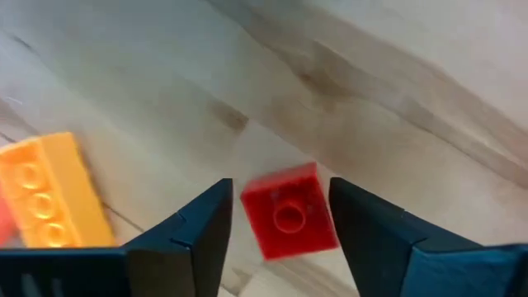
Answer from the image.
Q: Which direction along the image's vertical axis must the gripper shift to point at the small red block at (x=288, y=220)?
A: Down.
